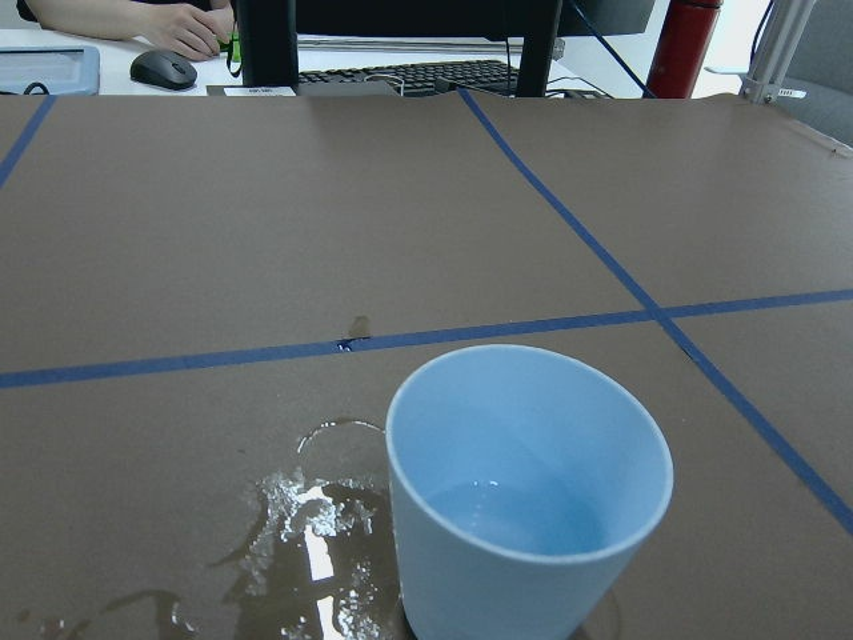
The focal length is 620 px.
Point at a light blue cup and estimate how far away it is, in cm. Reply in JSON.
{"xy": [531, 467], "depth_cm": 21.4}
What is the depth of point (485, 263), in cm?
39.8
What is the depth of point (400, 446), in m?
0.17
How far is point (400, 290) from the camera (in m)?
0.37
